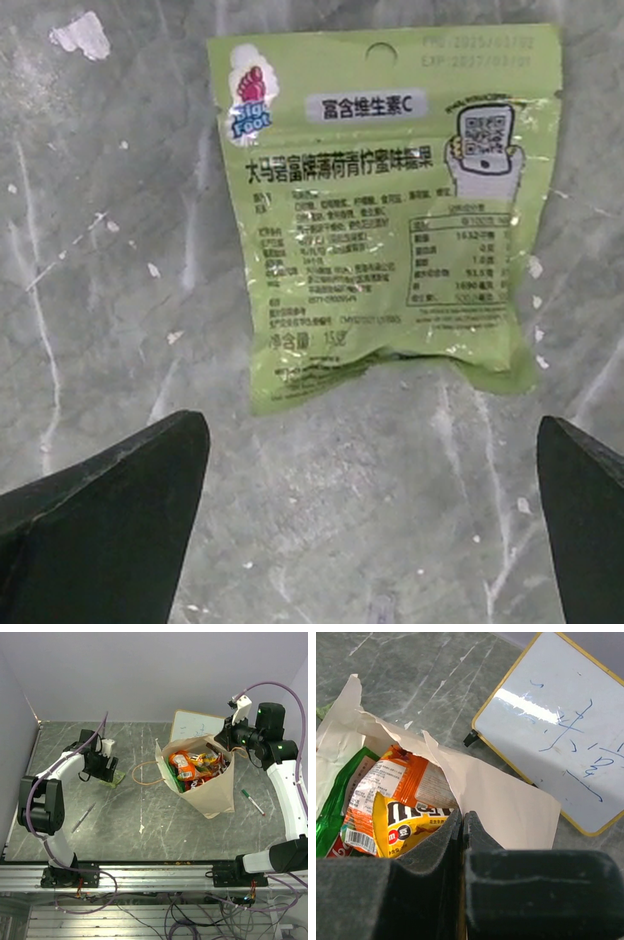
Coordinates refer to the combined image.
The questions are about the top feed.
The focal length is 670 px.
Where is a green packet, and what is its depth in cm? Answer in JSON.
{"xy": [385, 210], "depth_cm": 18.1}
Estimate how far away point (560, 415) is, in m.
0.216
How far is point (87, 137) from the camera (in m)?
0.177
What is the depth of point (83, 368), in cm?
19.9
